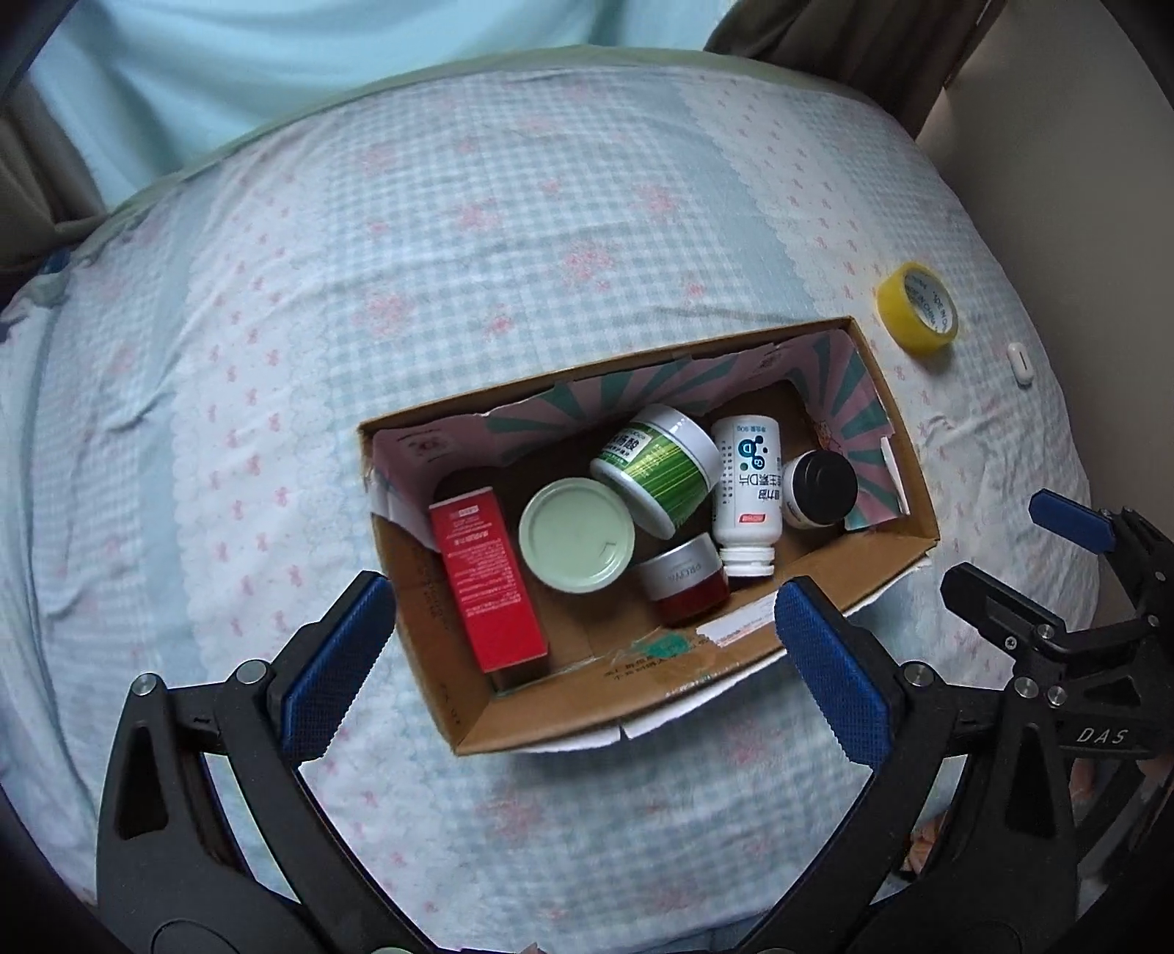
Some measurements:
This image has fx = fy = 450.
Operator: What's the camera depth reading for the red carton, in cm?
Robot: about 24.8 centimeters
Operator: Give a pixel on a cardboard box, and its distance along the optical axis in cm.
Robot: 646,690, 19.8 centimeters
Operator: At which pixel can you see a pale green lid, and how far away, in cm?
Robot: 577,534, 26.2 centimeters
